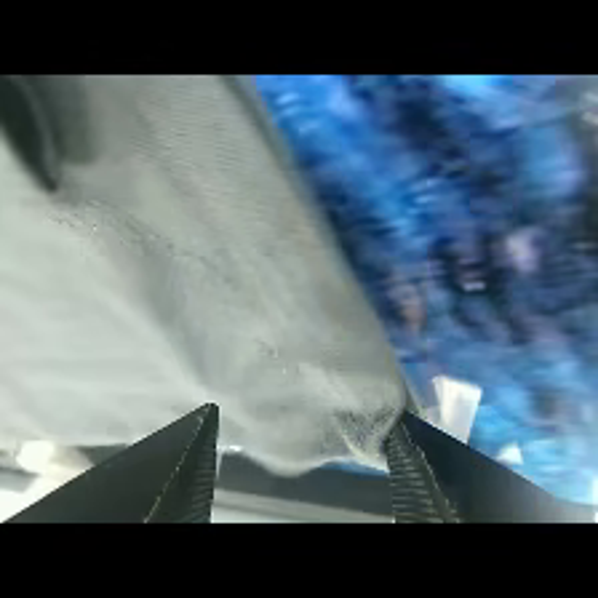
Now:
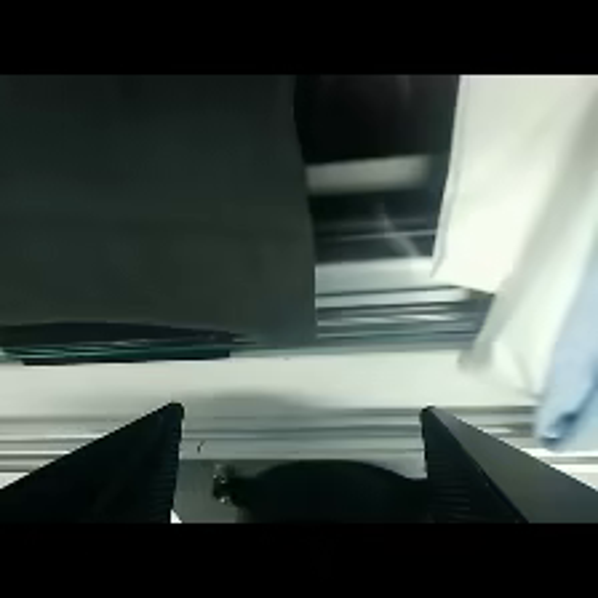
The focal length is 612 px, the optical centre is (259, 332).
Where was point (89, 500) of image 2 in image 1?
on the gripper
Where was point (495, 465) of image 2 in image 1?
on the gripper
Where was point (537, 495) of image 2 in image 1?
on the gripper
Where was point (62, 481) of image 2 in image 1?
on the gripper
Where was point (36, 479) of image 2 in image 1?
on the gripper
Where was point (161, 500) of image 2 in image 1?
on the gripper
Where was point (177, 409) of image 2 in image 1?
on the gripper
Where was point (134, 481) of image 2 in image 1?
on the gripper
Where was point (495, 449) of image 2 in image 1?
on the gripper
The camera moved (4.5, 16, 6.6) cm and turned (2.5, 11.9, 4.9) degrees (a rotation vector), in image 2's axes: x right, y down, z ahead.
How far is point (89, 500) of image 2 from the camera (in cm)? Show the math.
In image 1: it moves with the camera, so can't triangulate
Estimated depth ~ 11.1 cm
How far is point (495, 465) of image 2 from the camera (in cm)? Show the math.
In image 1: it moves with the camera, so can't triangulate
Estimated depth ~ 12.5 cm
